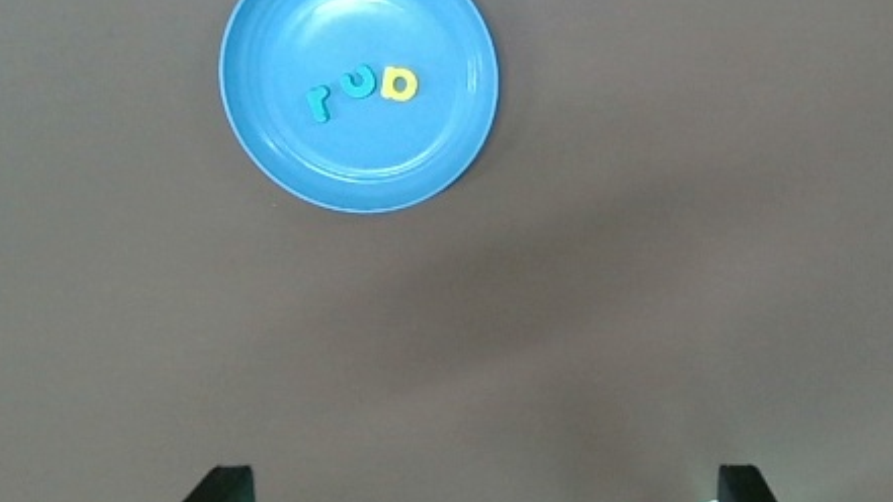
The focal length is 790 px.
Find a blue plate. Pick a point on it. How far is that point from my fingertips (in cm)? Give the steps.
Where the fingertips would meet: pixel (489, 481), depth ≈ 16.4 cm
Blue plate: pixel (359, 55), depth ≈ 57.5 cm
Forward = object depth - fingertip depth = 57.5 - 16.4 = 41.1 cm
Right of the fingertips ≈ -12.1 cm
Down from the fingertips ≈ -15.7 cm
Distance = sqrt(forward^2 + right^2 + down^2) = sqrt(41.1^2 + (-12.1)^2 + (-15.7)^2) = 45.6 cm
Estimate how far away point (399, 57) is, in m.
0.58
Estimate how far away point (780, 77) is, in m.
0.61
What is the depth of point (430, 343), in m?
0.65
